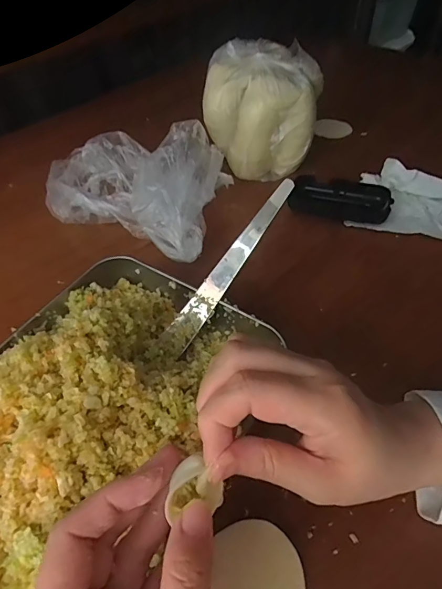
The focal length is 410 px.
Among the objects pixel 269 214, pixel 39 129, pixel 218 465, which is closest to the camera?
pixel 218 465

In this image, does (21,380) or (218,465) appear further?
(21,380)

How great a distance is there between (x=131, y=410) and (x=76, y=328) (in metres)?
0.07

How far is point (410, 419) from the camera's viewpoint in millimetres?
240

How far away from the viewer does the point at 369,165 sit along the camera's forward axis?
23.03 inches

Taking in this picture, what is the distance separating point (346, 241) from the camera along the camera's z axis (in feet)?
1.44

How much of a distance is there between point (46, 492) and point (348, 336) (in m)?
0.26

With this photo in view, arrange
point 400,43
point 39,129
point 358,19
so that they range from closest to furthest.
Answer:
1. point 39,129
2. point 358,19
3. point 400,43

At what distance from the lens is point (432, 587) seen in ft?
0.82

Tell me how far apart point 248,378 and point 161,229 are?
0.24 meters

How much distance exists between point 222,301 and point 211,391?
141 millimetres

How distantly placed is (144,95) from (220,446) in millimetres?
802

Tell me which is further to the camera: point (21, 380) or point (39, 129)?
point (39, 129)

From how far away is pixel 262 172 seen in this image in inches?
20.24

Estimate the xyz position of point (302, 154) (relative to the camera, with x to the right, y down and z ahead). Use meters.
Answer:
(0.101, -0.173, 0.506)

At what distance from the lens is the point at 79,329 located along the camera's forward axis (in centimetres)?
29.6

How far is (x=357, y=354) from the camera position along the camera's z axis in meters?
0.36

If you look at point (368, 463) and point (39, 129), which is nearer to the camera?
point (368, 463)

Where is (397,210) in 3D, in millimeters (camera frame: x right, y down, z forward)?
(200, -95, 467)

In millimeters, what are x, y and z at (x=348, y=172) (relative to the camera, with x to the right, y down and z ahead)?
(185, -176, 595)

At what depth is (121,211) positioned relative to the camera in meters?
0.44

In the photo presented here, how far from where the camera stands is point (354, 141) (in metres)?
0.60

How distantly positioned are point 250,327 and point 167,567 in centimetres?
19.2
